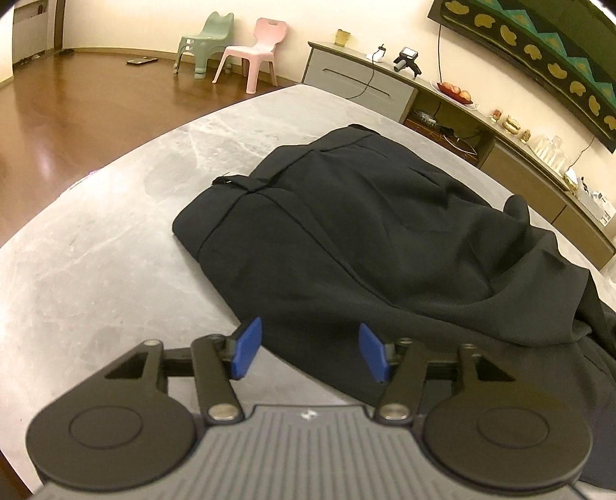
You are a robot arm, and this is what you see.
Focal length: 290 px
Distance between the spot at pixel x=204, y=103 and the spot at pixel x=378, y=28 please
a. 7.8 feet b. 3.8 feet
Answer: b
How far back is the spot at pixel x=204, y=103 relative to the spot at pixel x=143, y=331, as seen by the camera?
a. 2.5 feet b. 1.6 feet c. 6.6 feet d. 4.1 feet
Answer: d
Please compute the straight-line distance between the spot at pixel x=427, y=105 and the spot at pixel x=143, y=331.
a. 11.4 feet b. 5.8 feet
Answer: b
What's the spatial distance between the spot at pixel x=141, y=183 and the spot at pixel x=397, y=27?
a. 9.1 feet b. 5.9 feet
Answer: b
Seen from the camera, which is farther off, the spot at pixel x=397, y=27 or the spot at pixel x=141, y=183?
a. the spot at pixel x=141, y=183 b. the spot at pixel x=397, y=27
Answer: b
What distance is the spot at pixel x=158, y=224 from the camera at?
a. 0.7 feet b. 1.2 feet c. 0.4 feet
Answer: a
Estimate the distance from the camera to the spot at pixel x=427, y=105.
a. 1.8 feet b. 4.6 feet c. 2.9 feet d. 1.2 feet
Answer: b
